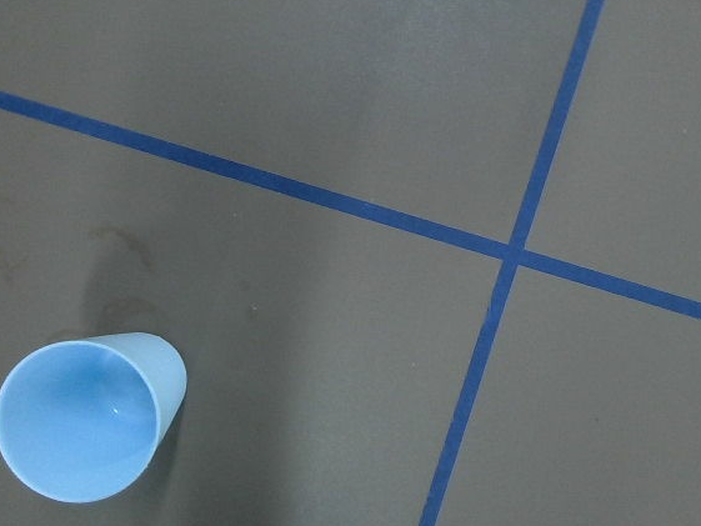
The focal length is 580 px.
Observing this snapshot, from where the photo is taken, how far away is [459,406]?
0.36m

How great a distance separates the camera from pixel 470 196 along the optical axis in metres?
0.35

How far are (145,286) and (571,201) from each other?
0.871 ft

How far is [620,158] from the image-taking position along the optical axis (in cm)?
35.1

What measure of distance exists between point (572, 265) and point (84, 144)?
305 millimetres

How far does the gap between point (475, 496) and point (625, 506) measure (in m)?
0.10

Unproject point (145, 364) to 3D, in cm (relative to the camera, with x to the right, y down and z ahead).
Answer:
(-10.2, 5.1, 29.2)

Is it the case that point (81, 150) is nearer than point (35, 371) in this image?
No

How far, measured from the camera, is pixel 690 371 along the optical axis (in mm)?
360

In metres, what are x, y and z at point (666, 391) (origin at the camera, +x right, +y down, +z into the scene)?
(0.201, 0.082, 0.361)

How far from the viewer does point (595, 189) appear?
0.35m

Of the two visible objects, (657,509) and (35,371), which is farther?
(657,509)

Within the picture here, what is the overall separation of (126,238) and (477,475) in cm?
26.1

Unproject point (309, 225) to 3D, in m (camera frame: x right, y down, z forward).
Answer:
(-0.025, -0.023, 0.351)

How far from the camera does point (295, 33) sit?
1.129ft

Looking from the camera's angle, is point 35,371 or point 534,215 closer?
point 35,371

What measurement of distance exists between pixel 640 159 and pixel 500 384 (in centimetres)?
16.5

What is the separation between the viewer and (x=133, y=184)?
1.142ft

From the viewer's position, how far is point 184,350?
0.35 metres

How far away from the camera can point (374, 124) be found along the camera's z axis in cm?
34.8

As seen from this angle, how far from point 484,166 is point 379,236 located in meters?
0.08
